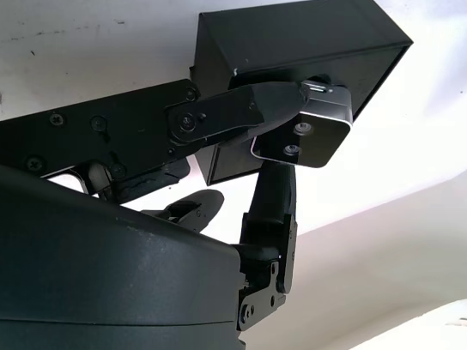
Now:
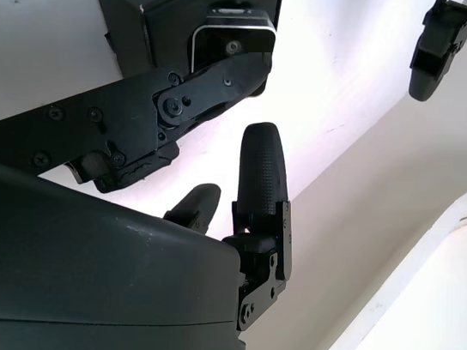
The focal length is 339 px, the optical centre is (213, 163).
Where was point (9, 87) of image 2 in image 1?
[83, 90]
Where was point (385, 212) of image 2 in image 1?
[384, 279]
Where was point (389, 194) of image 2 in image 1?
[394, 263]
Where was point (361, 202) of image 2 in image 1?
[364, 260]
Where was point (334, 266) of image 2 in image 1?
[313, 310]
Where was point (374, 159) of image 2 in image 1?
[393, 223]
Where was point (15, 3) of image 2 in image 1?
[120, 23]
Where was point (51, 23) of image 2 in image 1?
[145, 46]
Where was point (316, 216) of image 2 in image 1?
[314, 256]
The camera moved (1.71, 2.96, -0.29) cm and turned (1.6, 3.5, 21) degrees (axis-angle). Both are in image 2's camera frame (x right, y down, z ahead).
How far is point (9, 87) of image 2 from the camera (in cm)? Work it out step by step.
Match in image 1: (83, 90)
Lens distortion: small
Corrected for the turn = (83, 90) rotated by (-1.6, -3.5, -21) degrees = (43, 154)
Disparity in y = 154 - 87 = 67 px
Pixels from centre = 154 - 163 = -9 px
Depth = (focal length * move down - pixels from centre * move ahead) / disparity = (339 * 2.96 - (-9) * (-0.29)) / 67 = (1003.44 - 2.61) / 67 = 1000.83 / 67 = 14.9 cm
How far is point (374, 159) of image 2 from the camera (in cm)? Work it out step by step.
Match in image 1: (393, 223)
Lens distortion: small
Corrected for the turn = (393, 223) rotated by (-1.6, -3.5, -21) degrees = (379, 168)
Disparity in y = 168 - 159 = 9 px, too small to triangulate
Depth: about 110.4 cm
